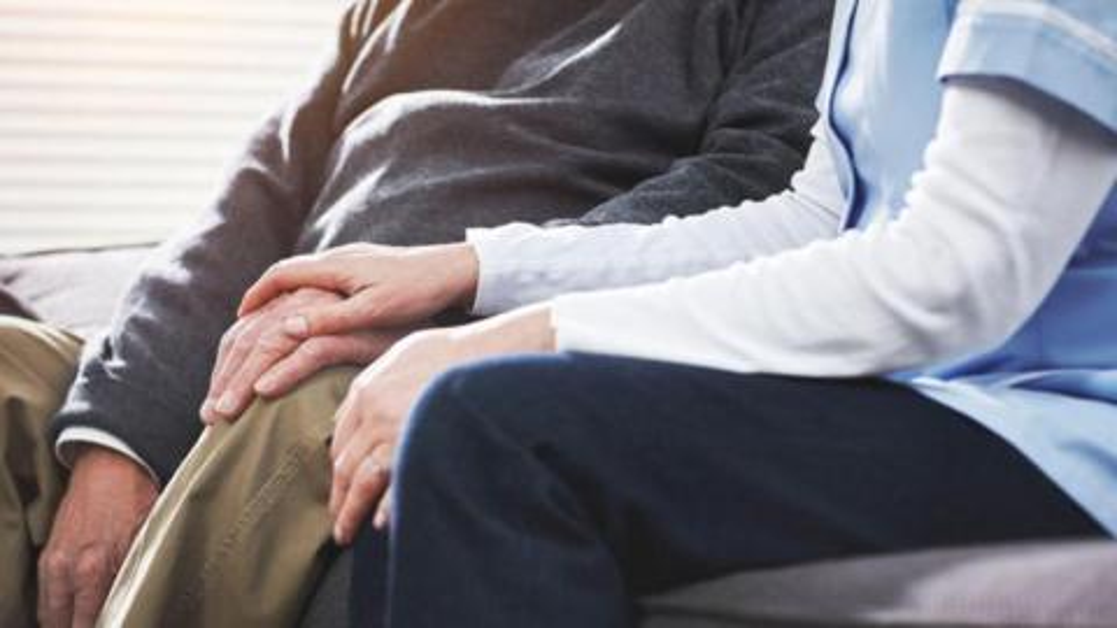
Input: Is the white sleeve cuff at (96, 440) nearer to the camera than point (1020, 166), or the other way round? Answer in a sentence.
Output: Checking point (1020, 166) against the white sleeve cuff at (96, 440), the one with less depth is point (1020, 166).
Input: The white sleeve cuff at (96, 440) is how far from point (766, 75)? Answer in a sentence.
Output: A straight line from point (766, 75) to the white sleeve cuff at (96, 440) would be 0.61 m long.
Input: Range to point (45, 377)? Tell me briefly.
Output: The depth of point (45, 377) is 2.11 m.
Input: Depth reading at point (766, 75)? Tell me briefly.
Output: Point (766, 75) is at a depth of 2.19 m.
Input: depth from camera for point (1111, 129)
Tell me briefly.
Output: The distance from the camera to point (1111, 129) is 1.58 m.
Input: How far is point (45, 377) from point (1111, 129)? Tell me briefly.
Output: The distance from point (45, 377) to point (1111, 129) is 0.91 m.
